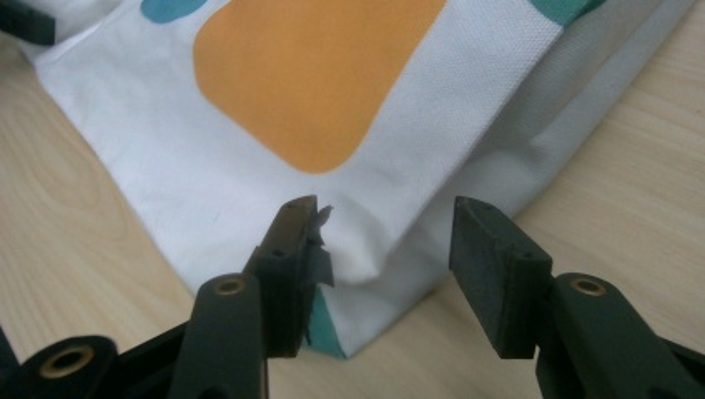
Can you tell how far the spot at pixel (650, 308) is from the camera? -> That's 12.2 cm.
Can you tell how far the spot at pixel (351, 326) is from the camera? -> That's 12.5 cm.
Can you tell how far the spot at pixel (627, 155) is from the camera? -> That's 14.5 cm.
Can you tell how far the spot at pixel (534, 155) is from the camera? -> That's 14.2 cm.
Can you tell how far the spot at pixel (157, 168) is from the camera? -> That's 19.5 cm.
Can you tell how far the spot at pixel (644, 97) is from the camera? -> That's 15.4 cm.
